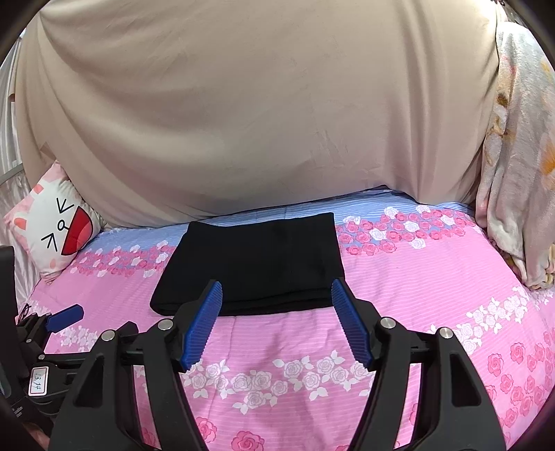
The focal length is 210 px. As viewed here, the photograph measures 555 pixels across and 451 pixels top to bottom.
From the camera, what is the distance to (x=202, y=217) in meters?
0.426

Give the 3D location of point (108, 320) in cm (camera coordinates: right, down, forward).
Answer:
(-26.5, 14.4, 23.0)

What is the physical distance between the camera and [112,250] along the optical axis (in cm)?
37.2

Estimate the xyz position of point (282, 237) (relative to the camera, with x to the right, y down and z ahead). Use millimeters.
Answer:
(6, 12, 299)

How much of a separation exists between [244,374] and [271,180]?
0.298m

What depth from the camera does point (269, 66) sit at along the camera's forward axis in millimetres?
236

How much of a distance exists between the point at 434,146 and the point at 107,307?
0.622 metres

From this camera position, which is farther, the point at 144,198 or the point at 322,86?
the point at 144,198

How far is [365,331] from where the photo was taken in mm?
73

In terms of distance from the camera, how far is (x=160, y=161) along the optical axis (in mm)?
341

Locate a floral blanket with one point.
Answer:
[517,173]

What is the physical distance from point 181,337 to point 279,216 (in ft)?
1.072

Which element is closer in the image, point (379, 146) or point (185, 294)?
point (185, 294)

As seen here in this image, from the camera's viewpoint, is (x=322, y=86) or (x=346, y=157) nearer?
(x=322, y=86)

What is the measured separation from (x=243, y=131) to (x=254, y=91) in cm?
6.8

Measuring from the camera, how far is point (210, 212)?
414mm

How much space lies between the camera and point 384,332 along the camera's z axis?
68 mm

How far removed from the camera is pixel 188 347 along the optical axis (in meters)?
0.067
